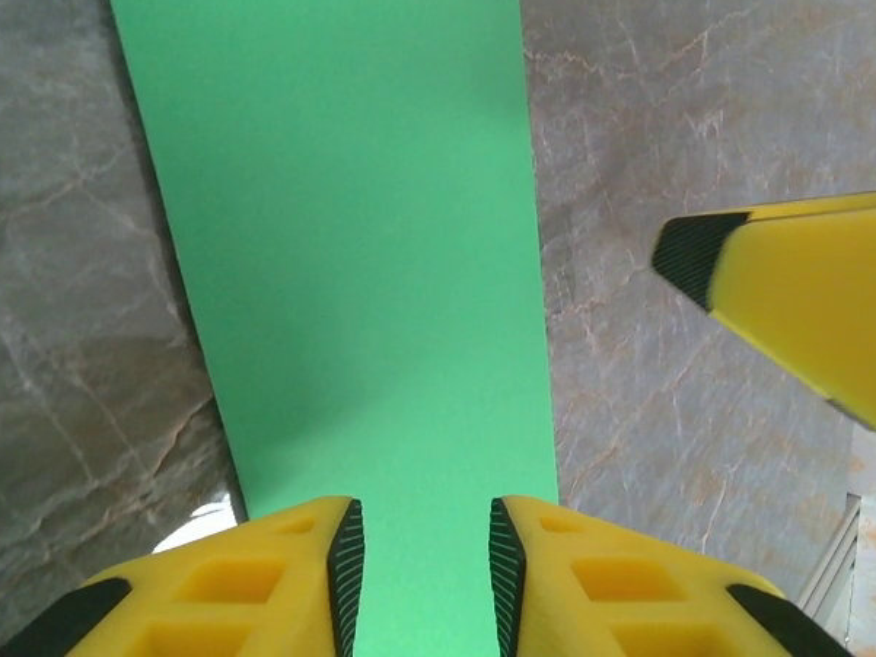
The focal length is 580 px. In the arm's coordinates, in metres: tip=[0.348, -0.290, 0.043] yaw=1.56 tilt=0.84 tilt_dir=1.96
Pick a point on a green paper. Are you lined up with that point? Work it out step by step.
Green paper: at (333, 104)
Where the gripper would land, going straight down: (323, 469)
Offset right in the picture ~ 0.005 m
Offset up in the picture ~ 0.070 m
Picture right, in the arm's axes = (cos(yaw), sin(yaw)) = (cos(1.56), sin(1.56)) = (0.011, 1.000)
Picture up, in the arm's axes = (-sin(yaw), cos(yaw)) = (-1.000, 0.011)
Move = offset right * picture right + offset up * picture up = 0.005 * (0.011, 1.000) + 0.070 * (-1.000, 0.011) = (-0.070, 0.006) m
Goal = tip + move = (0.348, -0.290) + (-0.070, 0.006) = (0.278, -0.284) m
Distance to move = sqrt((-0.070)**2 + 0.006**2) = 0.070 m
Lined up (within 0.02 m)? 0.070 >= 0.02, so no
